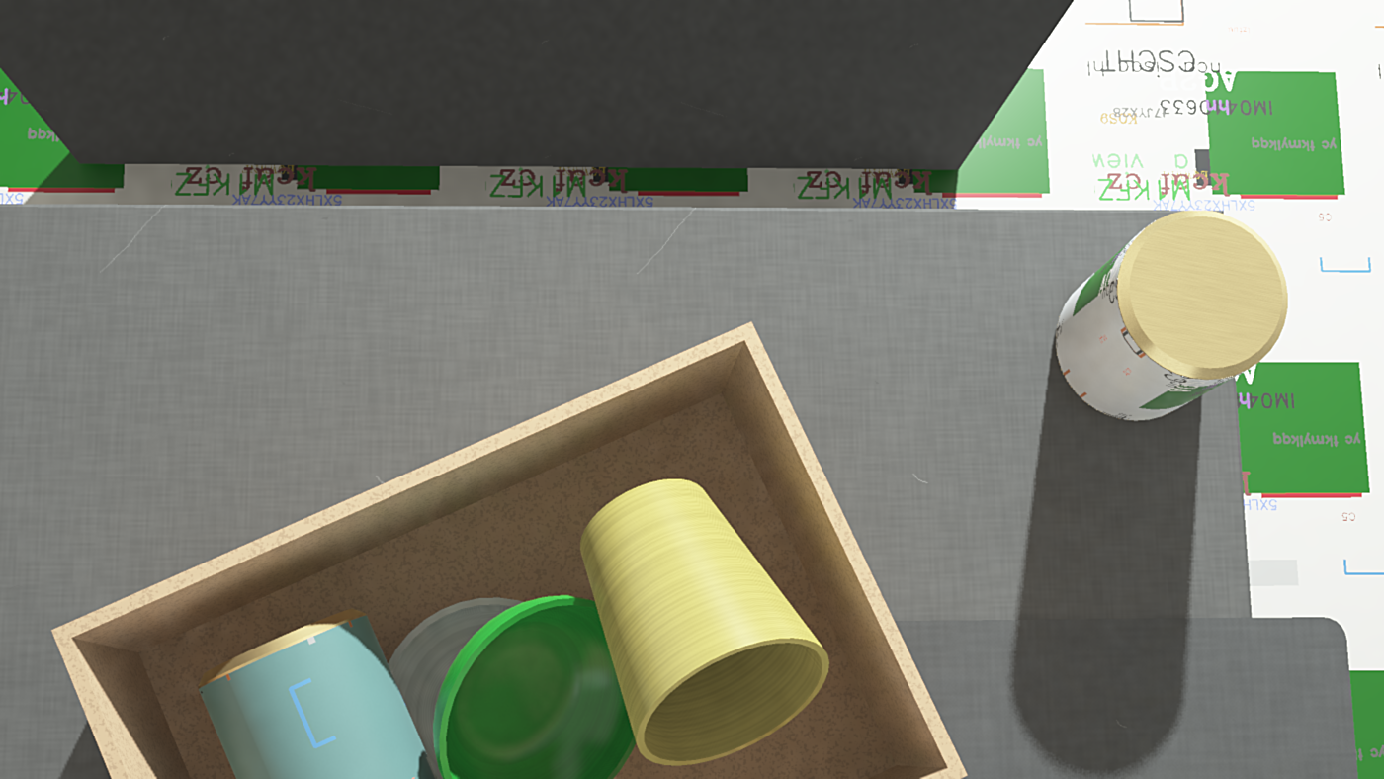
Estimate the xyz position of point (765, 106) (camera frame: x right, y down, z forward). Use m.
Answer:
(0.056, -0.214, 1.416)

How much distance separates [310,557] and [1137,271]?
0.371 meters

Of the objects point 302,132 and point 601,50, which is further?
point 302,132

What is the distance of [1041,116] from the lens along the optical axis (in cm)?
159.4

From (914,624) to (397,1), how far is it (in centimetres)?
57.5

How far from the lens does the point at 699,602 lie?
71.8 centimetres

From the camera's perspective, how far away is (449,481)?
30.40 inches

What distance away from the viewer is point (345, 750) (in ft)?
2.441

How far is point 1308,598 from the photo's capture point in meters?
1.531

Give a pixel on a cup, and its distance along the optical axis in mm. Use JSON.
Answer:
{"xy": [692, 620], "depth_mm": 713}

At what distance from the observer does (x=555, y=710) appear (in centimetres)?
81.5

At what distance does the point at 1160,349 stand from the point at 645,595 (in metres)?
0.242

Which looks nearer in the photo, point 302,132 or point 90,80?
point 90,80

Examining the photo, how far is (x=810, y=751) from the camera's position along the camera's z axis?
0.850 meters

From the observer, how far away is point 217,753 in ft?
2.731

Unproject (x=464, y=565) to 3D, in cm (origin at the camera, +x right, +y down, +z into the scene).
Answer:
(-10.4, 8.0, 85.5)

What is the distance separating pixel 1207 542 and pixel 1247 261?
155 millimetres

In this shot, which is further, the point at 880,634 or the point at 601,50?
the point at 601,50
